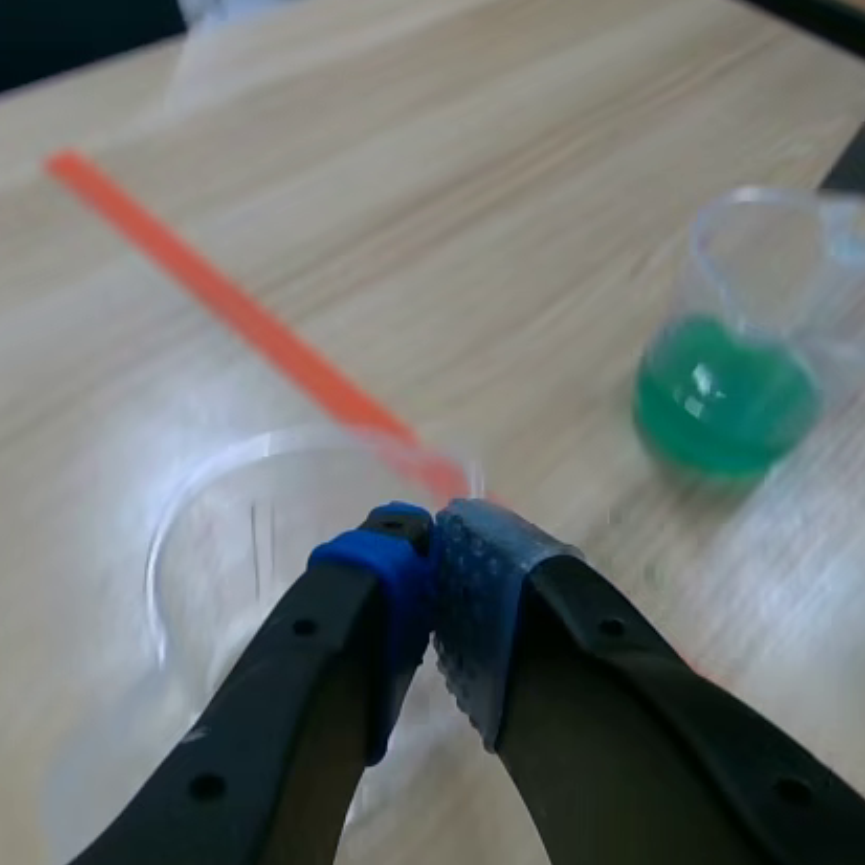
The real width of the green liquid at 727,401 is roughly 7.1 cm.
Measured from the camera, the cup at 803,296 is 35.9 cm away.
